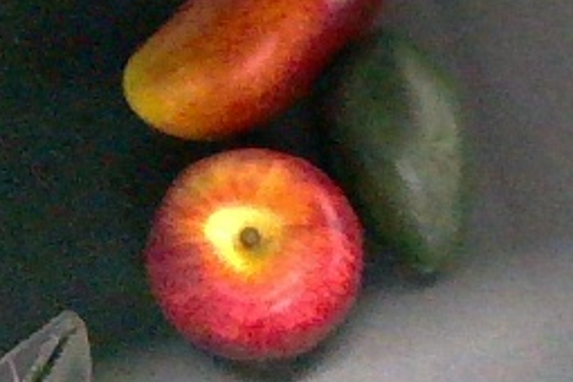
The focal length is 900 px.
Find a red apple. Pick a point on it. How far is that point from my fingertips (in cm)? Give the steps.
Where the fingertips would meet: at (453, 353), depth ≈ 10.0 cm
Red apple: at (255, 243), depth ≈ 28.7 cm
Ahead = object depth - fingertip depth = 28.7 - 10.0 = 18.7 cm
Right of the fingertips ≈ -4.9 cm
Down from the fingertips ≈ 0.7 cm
Distance = √(ahead² + right² + down²) = √(18.7² + (-4.9)² + 0.7²) = 19.3 cm
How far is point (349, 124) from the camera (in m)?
0.327
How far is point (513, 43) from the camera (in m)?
0.387
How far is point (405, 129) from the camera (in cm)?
32.0
